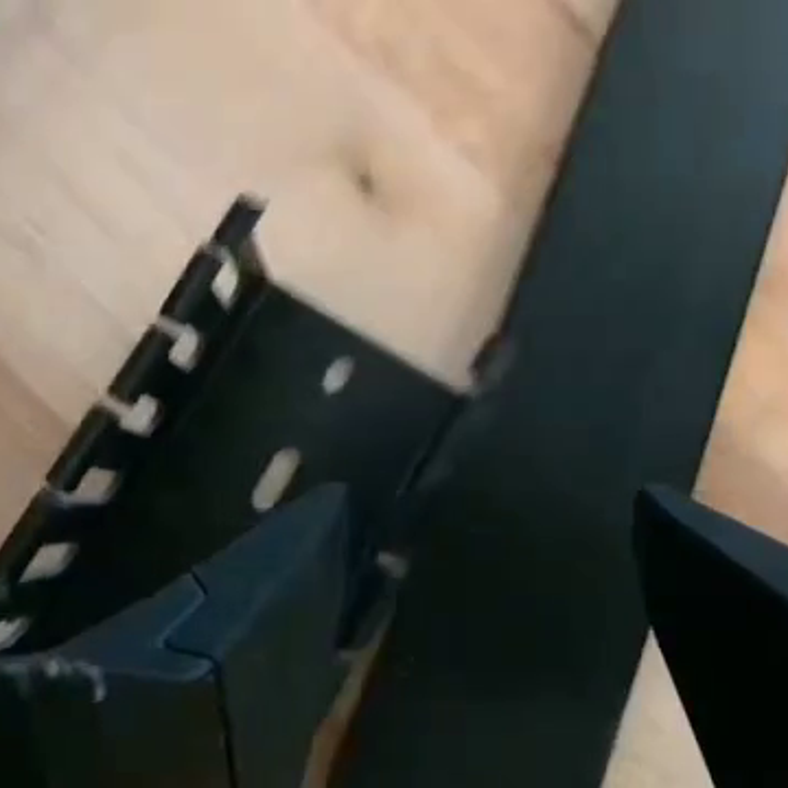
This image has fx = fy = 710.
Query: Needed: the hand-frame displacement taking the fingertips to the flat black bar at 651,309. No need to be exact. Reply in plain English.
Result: The TCP reaches the flat black bar at 651,309 after a tool-frame translation of 4 cm to the right, 2 cm up and 5 cm forward.
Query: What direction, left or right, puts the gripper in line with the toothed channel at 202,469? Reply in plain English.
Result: The toothed channel at 202,469 is positioned to the gripper's left.
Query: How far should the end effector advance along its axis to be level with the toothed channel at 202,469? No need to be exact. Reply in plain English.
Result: Ignoring sideways offset, the toothed channel at 202,469 is ahead of the fingertips along the approach axis by 3 cm.
